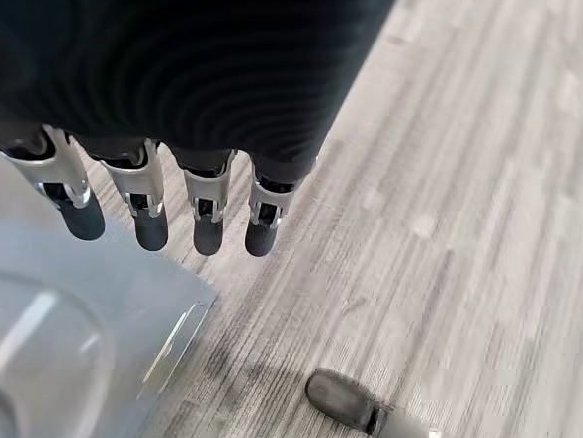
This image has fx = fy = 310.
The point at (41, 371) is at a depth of 229mm.
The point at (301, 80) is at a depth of 54mm.
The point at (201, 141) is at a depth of 65mm.
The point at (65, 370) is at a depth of 239mm.
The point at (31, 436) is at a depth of 212mm.
